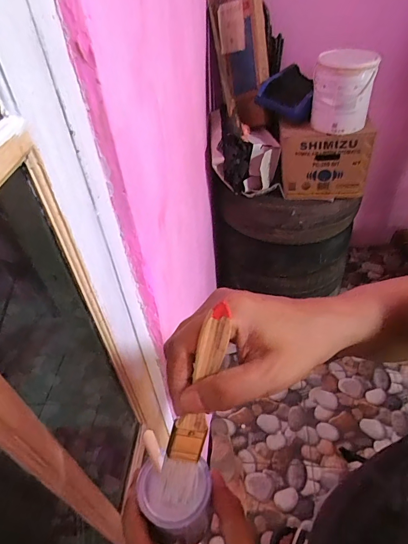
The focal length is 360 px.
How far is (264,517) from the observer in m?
1.25

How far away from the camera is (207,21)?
120.0 centimetres

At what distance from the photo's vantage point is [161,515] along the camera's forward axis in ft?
0.86

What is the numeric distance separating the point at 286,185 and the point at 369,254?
1063mm

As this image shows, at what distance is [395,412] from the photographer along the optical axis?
145.6 cm

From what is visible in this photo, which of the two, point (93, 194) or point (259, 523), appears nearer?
point (93, 194)

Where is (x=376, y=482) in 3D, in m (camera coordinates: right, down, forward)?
(0.160, 0.195, 0.338)

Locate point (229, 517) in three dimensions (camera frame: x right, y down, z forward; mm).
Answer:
(19, 185, 275)

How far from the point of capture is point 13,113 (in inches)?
9.57

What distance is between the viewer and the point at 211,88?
128.5 centimetres

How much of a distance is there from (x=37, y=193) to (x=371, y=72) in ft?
3.73

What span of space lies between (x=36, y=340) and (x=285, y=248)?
1.34 meters

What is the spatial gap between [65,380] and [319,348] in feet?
5.22

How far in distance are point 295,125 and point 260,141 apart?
13.6cm

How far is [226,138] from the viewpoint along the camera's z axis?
1213 mm

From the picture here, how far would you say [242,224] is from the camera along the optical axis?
1.39 meters

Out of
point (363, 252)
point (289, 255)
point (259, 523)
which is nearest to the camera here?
point (259, 523)

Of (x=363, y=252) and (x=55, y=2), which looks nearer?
(x=55, y=2)

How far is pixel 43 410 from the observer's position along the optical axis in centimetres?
153.4

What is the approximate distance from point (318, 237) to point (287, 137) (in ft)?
1.32

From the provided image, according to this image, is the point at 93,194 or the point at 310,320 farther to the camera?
the point at 93,194

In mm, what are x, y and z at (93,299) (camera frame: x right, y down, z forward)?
(-114, 28, 376)

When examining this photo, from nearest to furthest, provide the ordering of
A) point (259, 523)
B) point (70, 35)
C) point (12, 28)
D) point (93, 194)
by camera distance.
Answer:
point (12, 28)
point (70, 35)
point (93, 194)
point (259, 523)
